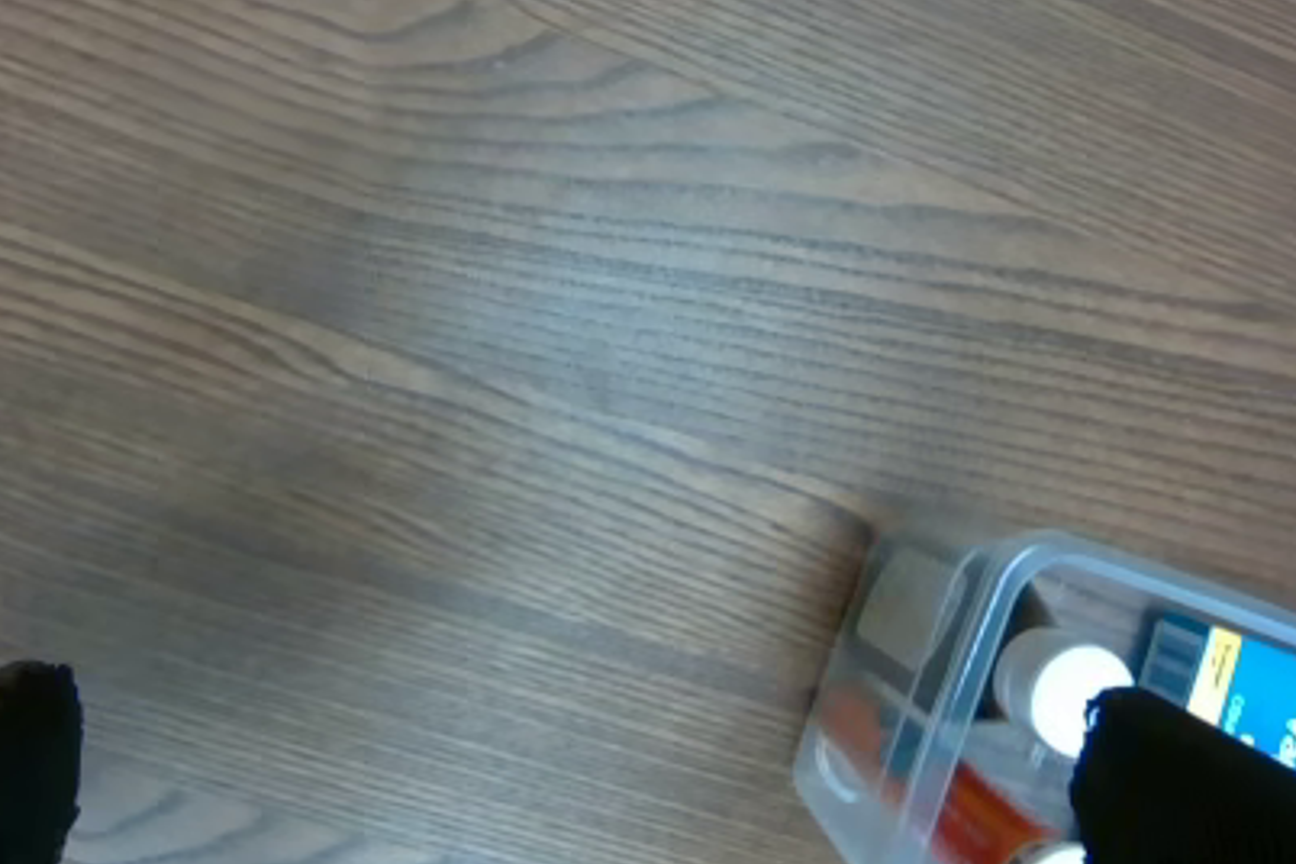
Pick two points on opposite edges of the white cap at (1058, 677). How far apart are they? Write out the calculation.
Physical size: about 2.7 cm
Edges: (1023, 724), (1086, 642)
Size in the image = sqrt((1086 - 1023)^2 + (724 - 642)^2) = 103 px
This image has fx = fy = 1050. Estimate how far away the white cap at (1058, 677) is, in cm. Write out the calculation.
Depth = focal length * physical size / size in the image = 1050 * 2.7 / 103 = 27.5 cm
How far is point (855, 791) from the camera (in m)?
0.324
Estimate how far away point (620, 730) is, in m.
0.369
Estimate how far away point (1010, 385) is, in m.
0.390
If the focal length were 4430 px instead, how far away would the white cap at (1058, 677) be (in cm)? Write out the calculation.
Depth = focal length * physical size / size in the image = 4430 * 2.7 / 103 = 116.1 cm
